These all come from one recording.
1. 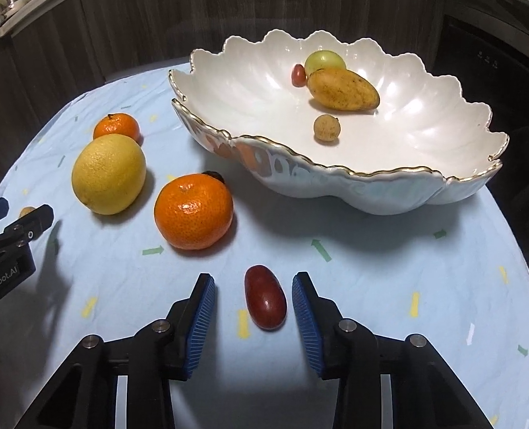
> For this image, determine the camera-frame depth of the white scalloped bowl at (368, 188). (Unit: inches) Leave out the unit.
3.8
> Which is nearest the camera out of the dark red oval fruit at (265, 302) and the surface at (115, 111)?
dark red oval fruit at (265, 302)
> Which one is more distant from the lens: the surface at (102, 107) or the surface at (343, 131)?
surface at (102, 107)
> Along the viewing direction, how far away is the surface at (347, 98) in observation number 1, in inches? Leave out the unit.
8.1
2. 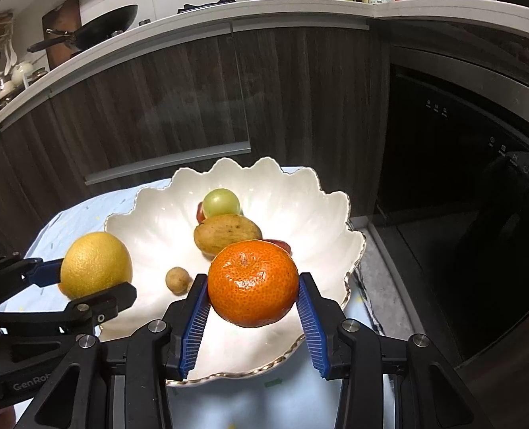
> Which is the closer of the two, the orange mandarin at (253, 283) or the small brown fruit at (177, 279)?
orange mandarin
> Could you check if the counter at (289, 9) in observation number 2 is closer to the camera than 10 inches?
no
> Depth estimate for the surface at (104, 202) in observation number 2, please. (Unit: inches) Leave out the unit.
16.5
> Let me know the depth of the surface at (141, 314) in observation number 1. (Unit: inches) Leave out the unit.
4.5
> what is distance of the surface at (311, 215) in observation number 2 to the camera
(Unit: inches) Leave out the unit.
10.8
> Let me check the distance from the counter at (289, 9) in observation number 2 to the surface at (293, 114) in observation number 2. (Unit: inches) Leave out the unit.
11.6
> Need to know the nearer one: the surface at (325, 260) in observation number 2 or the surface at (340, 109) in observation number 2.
surface at (325, 260) in observation number 2
